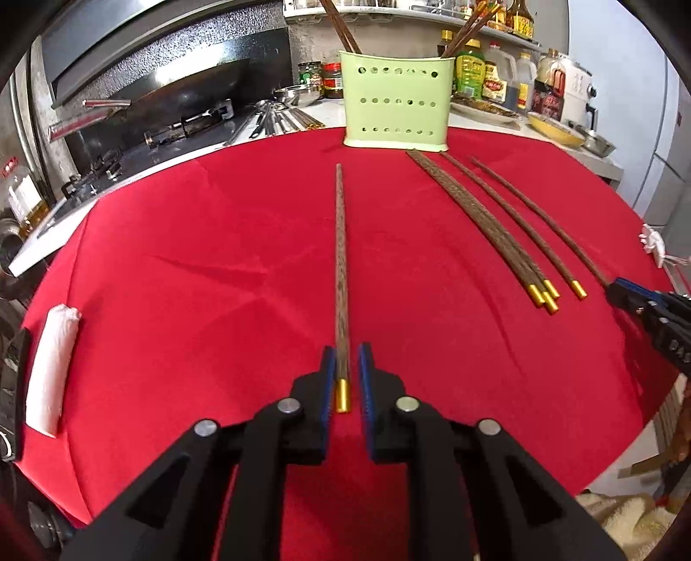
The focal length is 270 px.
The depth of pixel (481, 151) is 311 mm.
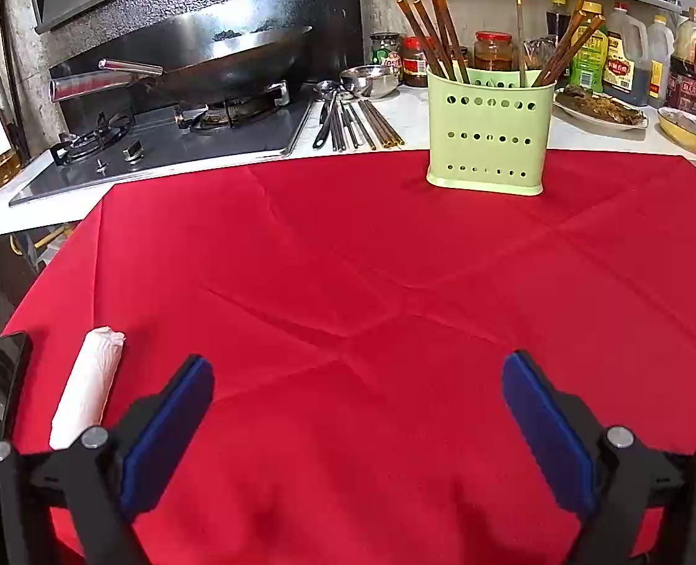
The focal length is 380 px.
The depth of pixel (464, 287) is 310 mm.
